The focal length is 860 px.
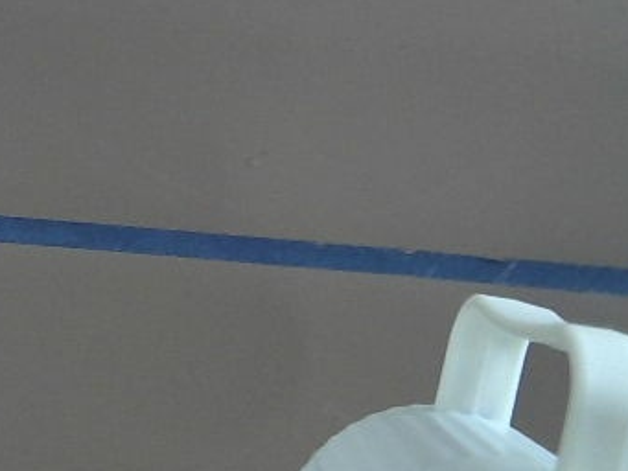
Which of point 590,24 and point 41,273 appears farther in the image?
point 590,24

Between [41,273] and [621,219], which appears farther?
[621,219]

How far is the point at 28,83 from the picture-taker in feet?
1.04

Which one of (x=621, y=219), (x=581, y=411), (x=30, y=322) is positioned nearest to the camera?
(x=581, y=411)

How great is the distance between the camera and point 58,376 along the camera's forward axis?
1.004 ft

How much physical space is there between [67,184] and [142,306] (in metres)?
0.05

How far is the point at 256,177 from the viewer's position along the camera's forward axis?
320 mm

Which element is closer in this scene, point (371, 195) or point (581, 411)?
point (581, 411)

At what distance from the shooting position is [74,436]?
304mm

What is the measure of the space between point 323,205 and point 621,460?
0.17 meters

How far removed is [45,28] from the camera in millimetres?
319

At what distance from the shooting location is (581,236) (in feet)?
1.08

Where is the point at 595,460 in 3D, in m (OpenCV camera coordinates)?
(0.056, 0.045, 0.176)

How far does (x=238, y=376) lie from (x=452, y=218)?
99 mm

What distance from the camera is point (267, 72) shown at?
325 mm

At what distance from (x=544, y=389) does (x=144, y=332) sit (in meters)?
0.15

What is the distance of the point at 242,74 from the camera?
32.4cm

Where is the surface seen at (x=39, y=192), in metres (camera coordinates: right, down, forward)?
(-0.102, -0.016, 0.313)

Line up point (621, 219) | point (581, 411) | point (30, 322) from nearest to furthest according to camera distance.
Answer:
1. point (581, 411)
2. point (30, 322)
3. point (621, 219)

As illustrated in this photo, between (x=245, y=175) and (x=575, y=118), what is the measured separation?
4.96 inches

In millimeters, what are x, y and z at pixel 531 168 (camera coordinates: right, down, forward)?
(81, -25, 330)

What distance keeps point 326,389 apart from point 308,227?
6.0 centimetres

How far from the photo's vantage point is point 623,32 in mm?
338
